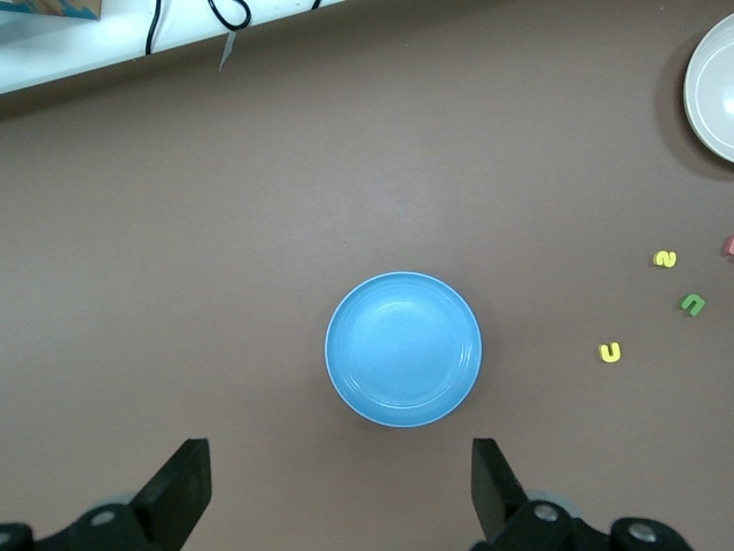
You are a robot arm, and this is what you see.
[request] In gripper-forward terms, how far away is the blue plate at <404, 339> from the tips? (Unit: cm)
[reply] 41 cm
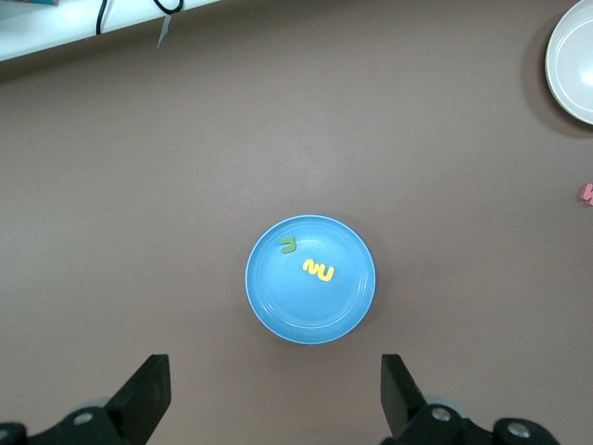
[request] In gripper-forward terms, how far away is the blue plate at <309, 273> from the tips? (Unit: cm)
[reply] 39 cm
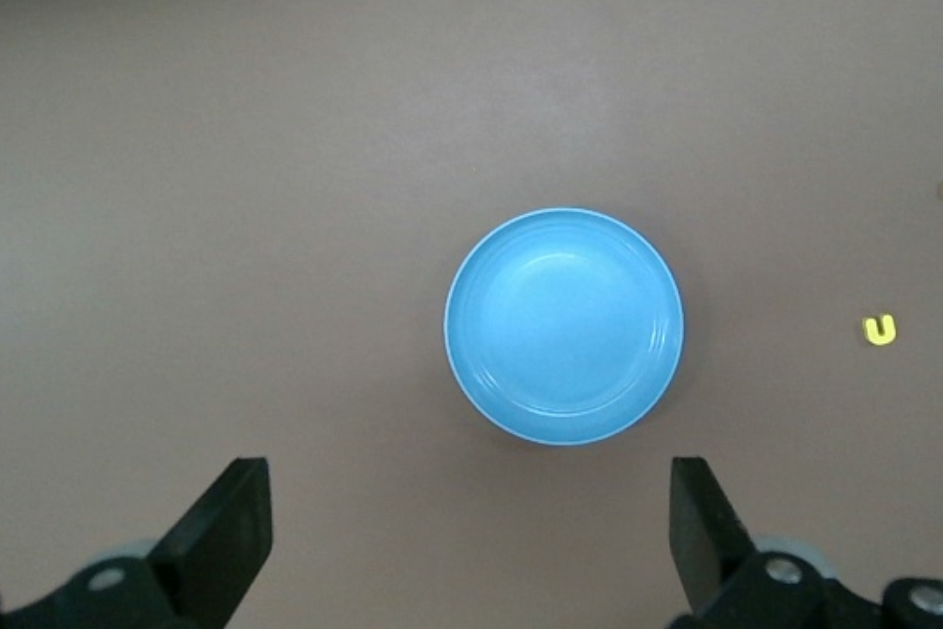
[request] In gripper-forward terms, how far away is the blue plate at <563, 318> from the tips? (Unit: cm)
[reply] 41 cm
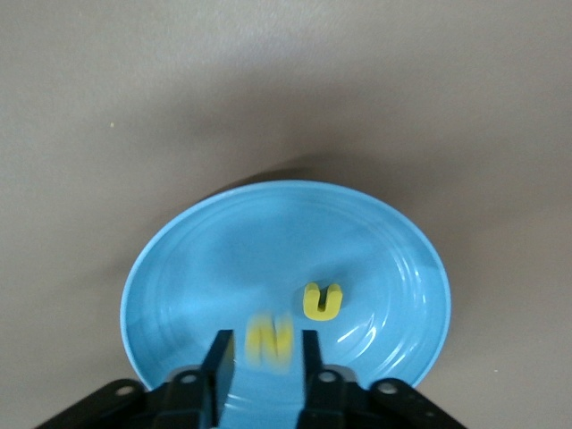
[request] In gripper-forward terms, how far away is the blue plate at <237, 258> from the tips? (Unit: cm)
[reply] 4 cm
